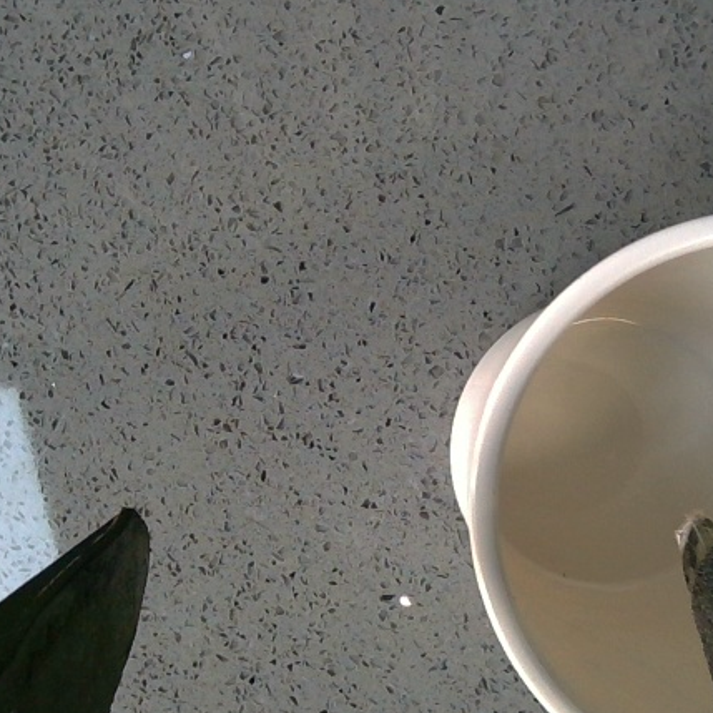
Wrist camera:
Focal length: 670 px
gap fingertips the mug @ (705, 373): 12cm
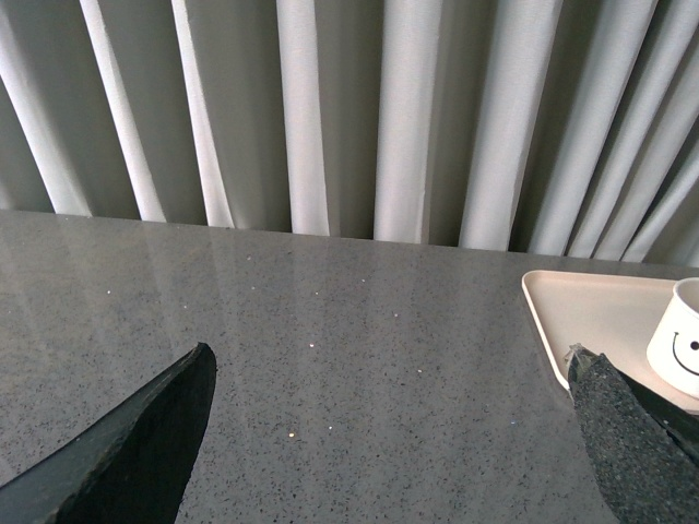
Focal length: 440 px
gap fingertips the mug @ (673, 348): 43cm
